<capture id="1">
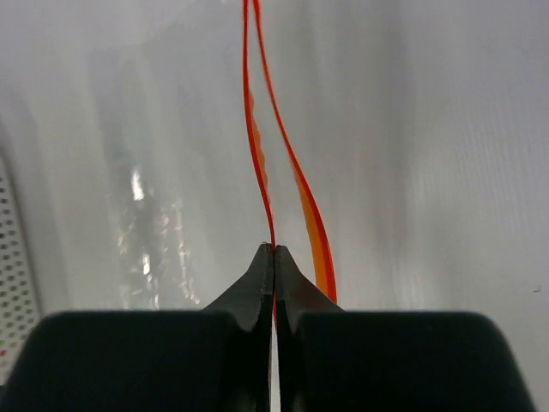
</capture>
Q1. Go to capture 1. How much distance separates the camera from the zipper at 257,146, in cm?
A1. 26.0 cm or so.

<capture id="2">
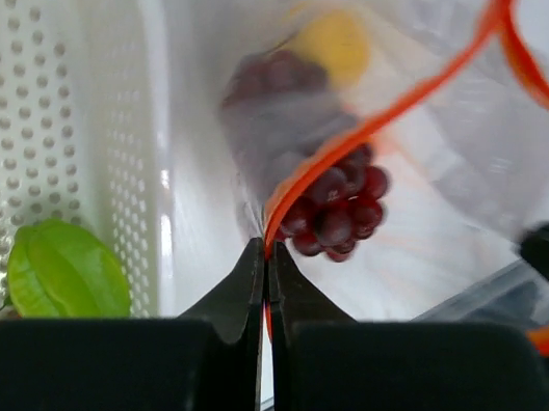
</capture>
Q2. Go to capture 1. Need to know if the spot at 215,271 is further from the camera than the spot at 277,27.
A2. yes

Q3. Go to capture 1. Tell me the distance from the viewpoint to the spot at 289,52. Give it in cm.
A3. The depth is 23.7 cm.

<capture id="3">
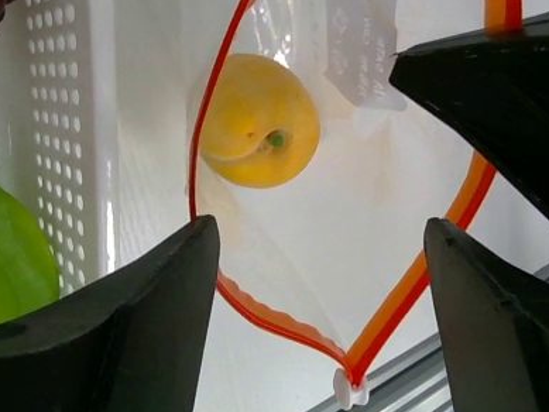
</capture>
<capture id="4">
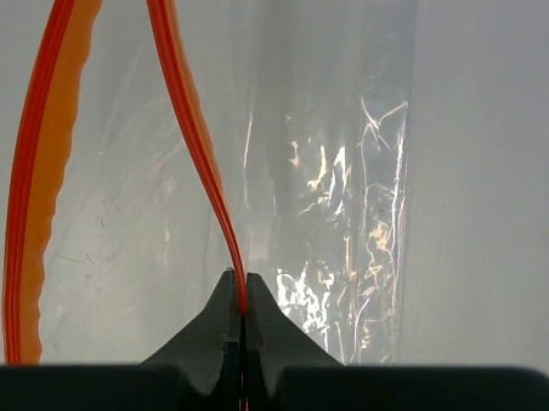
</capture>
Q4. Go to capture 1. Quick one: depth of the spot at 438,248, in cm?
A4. The depth is 23.5 cm.

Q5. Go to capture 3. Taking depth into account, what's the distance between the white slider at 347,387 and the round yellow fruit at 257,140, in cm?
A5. I get 14.1 cm.

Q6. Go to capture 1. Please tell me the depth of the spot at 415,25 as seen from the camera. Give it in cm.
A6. Its depth is about 21.0 cm.

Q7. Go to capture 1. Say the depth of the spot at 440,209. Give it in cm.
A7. Approximately 22.9 cm.

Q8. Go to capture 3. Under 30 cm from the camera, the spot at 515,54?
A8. yes

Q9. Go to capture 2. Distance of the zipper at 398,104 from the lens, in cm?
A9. I'd say 37.5 cm.

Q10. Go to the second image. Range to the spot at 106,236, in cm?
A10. It's roughly 27.4 cm from the lens.

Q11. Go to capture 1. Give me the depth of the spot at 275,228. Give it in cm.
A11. That's 27.0 cm.

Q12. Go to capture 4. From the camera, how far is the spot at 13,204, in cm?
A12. It's 25.9 cm away.

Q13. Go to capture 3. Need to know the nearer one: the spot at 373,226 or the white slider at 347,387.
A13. The white slider at 347,387 is nearer the lens.

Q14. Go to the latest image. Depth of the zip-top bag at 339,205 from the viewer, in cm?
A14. About 26.8 cm from the camera.

